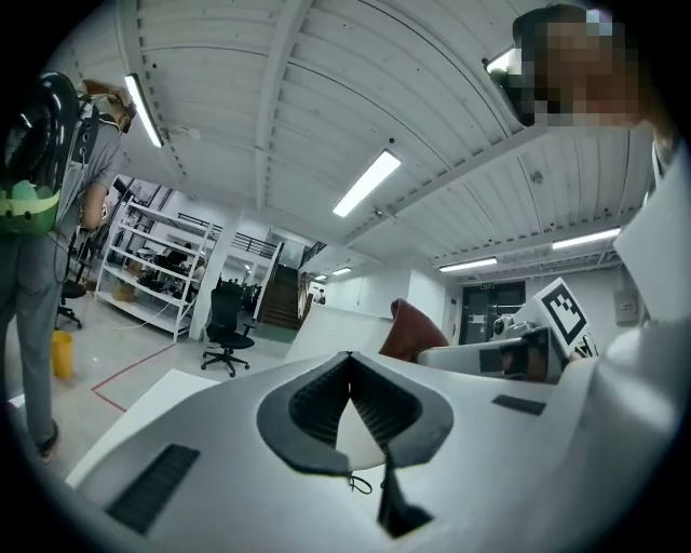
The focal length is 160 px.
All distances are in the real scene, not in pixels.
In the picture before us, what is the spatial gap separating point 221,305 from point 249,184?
210.6 centimetres

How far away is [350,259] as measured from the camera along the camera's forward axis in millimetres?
4892

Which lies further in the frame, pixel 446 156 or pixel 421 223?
pixel 421 223

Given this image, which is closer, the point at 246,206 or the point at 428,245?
the point at 246,206

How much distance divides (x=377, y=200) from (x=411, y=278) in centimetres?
179.2

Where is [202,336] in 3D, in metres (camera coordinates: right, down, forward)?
(-2.463, 1.078, 2.164)

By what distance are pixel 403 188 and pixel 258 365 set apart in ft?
10.99

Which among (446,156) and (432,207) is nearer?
(446,156)

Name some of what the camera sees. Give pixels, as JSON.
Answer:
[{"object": "shade", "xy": [409, 334]}]

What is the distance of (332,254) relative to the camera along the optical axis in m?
4.76

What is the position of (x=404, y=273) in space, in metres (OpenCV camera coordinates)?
(1.289, -0.001, 3.487)

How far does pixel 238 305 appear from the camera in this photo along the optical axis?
2.10 m

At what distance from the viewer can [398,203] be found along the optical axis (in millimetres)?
2268

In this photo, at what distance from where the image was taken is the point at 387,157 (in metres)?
1.23

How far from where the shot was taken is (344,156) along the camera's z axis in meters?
1.72

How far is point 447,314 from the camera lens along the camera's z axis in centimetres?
365.3

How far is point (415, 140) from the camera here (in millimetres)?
1327

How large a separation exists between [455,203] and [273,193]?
2.98 m
